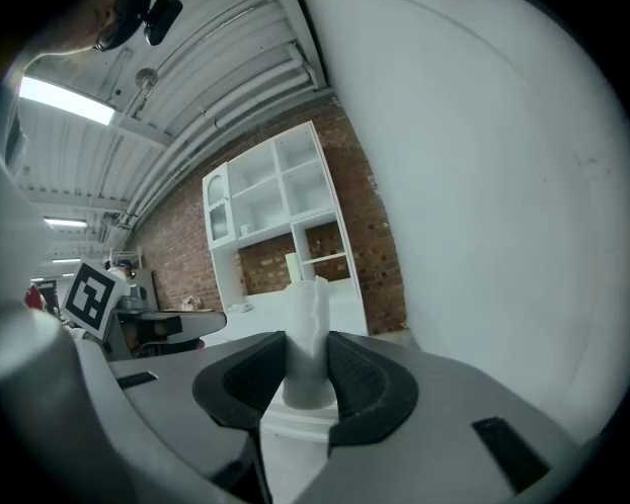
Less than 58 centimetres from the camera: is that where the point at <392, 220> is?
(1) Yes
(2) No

2

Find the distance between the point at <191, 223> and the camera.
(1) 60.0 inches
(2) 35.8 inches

1

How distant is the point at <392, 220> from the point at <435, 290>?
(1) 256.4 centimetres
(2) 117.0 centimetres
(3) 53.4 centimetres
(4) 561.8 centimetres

3

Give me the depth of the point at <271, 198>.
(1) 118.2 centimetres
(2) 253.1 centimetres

1

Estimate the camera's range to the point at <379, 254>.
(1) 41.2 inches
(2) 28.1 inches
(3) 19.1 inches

1

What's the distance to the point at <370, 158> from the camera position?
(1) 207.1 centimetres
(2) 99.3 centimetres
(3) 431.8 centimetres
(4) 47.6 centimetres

2

